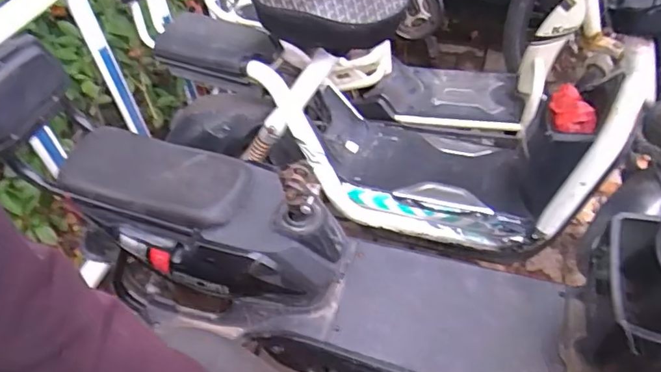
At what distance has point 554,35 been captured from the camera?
1.37m

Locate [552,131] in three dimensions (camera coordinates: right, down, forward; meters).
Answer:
(0.429, -0.106, 0.996)

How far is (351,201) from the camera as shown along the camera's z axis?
1186 mm

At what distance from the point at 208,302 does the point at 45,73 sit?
48.8 centimetres

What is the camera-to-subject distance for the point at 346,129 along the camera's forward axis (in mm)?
1306

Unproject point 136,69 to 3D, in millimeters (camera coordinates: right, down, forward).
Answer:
(-572, -345, 1553)

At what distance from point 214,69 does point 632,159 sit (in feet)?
3.21

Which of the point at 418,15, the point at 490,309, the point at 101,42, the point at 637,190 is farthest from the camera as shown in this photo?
the point at 418,15

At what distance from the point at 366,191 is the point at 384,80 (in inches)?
17.67

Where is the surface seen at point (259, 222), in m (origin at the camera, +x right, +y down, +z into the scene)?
(-0.115, 0.059, 0.848)

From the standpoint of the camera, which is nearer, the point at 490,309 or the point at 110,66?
the point at 490,309

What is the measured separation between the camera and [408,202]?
1.16 metres

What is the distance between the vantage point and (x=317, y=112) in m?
1.31

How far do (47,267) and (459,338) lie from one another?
0.74 m

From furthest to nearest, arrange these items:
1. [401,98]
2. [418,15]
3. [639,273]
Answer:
[418,15], [401,98], [639,273]

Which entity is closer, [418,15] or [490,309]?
[490,309]

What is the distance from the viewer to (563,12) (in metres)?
1.32

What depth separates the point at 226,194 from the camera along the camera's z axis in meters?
0.87

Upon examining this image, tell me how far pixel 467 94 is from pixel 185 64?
822 mm

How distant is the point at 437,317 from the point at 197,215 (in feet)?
1.51

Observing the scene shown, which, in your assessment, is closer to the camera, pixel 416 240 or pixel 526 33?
pixel 416 240

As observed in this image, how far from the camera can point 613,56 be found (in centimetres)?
134.9

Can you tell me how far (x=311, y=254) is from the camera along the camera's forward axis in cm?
85.1
